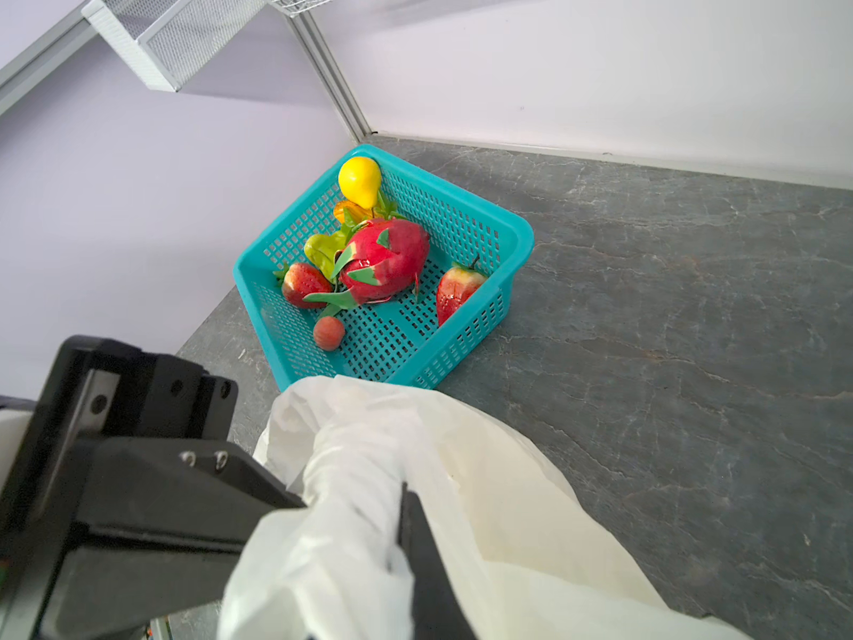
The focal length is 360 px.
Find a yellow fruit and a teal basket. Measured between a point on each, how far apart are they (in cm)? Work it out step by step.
Yellow fruit: at (361, 172), depth ≈ 48.5 cm
Teal basket: at (396, 348), depth ≈ 44.1 cm
Offset in the image plane ≈ 22.3 cm
Depth offset = 48.5 − 44.1 = 4.4 cm
Straight-line distance = √(offset in the image plane² + depth offset²) = √(22.3² + 4.4²) = 22.7 cm
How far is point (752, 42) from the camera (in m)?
0.308
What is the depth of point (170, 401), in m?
0.142
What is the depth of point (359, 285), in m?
0.436
